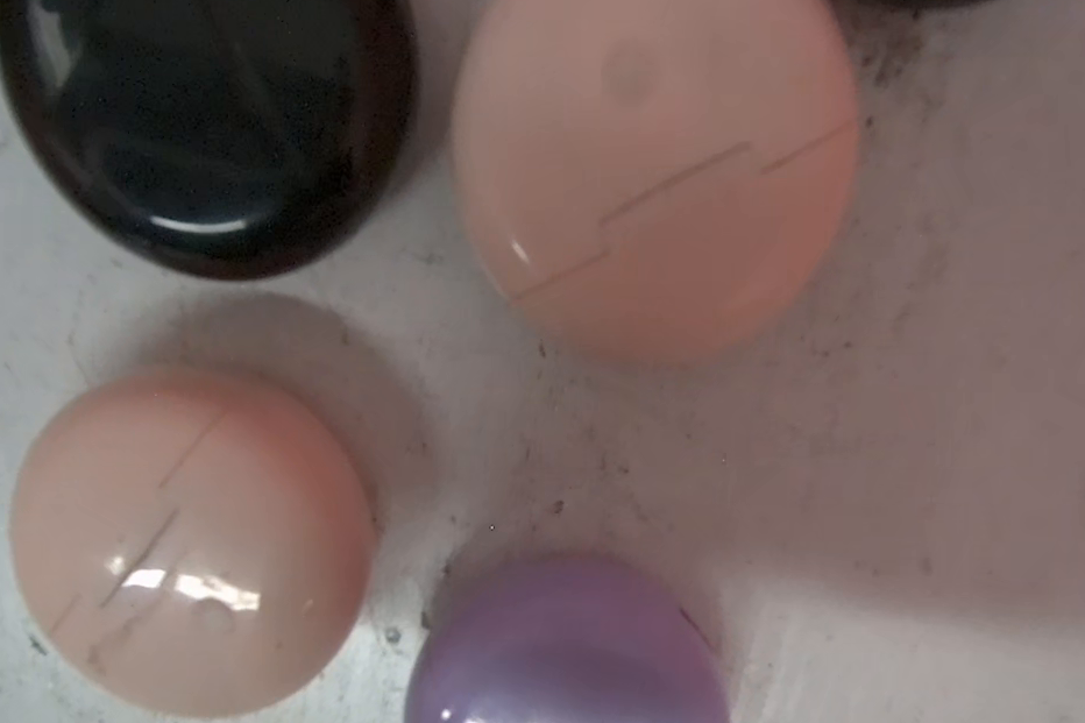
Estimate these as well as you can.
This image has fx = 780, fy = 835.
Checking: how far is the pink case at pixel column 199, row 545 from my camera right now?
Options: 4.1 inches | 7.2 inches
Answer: 4.1 inches
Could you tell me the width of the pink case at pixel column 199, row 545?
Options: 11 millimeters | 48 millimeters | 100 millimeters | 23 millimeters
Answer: 48 millimeters
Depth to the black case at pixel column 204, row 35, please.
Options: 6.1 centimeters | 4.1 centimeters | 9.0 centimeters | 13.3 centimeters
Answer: 9.0 centimeters
